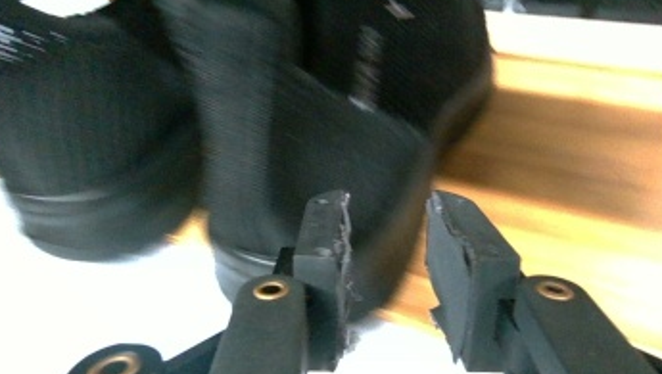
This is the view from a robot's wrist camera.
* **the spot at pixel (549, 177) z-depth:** 21 centimeters
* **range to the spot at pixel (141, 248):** 20 centimeters
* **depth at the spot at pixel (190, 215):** 22 centimeters
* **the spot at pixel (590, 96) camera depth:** 24 centimeters
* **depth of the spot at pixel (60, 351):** 19 centimeters
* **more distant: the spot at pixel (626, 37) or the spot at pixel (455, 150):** the spot at pixel (626, 37)
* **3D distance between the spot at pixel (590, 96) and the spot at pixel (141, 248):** 26 centimeters
